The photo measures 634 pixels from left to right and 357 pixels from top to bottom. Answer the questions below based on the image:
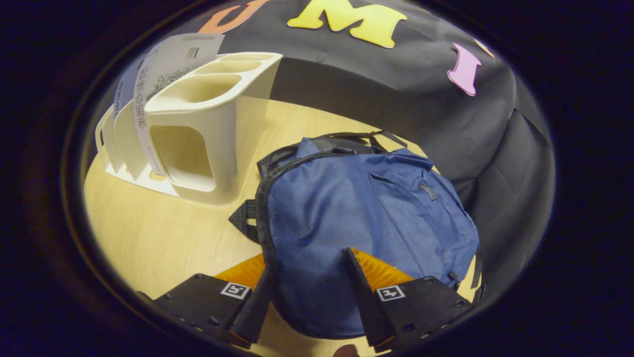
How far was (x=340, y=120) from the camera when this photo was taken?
513mm

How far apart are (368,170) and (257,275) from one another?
22.2 cm

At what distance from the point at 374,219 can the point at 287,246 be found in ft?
0.367

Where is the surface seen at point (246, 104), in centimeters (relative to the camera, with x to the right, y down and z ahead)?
(-7.6, -11.3, 14.6)

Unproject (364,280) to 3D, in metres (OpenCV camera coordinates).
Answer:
(0.033, 0.065, 0.090)

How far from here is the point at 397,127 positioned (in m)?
0.544

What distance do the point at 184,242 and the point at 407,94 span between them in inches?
28.55

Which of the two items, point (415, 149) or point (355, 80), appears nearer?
point (355, 80)

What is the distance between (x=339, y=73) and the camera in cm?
39.5

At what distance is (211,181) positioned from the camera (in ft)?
0.675

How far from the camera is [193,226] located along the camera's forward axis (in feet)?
0.557

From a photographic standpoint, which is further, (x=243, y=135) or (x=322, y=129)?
(x=322, y=129)

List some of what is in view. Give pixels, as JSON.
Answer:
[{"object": "tabletop", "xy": [163, 233]}]

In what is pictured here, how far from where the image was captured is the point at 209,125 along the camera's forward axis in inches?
4.42

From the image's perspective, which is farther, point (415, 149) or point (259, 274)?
point (415, 149)

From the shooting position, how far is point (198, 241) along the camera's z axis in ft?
0.527

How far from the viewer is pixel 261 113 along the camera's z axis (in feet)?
0.881

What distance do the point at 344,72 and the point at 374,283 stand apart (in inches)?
23.72
